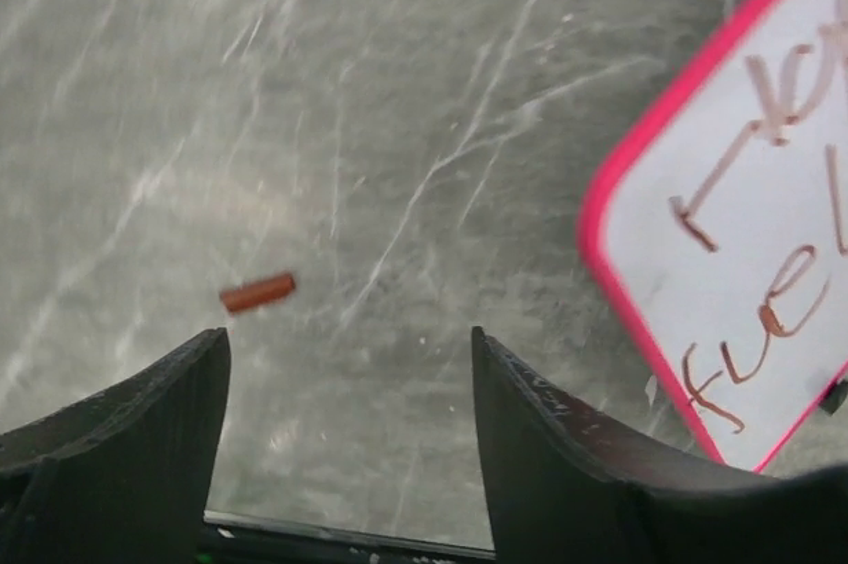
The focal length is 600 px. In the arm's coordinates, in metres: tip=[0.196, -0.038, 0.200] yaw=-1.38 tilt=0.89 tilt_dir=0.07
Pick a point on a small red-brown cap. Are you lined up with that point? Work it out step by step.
Small red-brown cap: at (258, 293)
Spot straight below the gripper: (318, 301)
Gap right in the picture ≈ -0.034 m
Gap up in the picture ≈ 0.004 m
Picture right, in the arm's axes = (cos(yaw), sin(yaw)) = (cos(-1.38), sin(-1.38)) = (0.190, -0.982)
Picture up, in the arm's axes = (-sin(yaw), cos(yaw)) = (0.982, 0.190)
Move = gap right × picture right + gap up × picture up = -0.034 × (0.190, -0.982) + 0.004 × (0.982, 0.190) = (-0.003, 0.034) m
New position = tip + move = (0.196, -0.038) + (-0.003, 0.034) = (0.193, -0.004) m
Length of the move = √((-0.003)² + 0.034²) = 0.034 m
Lined up (within 0.02 m)? 0.034 ≥ 0.02, so no
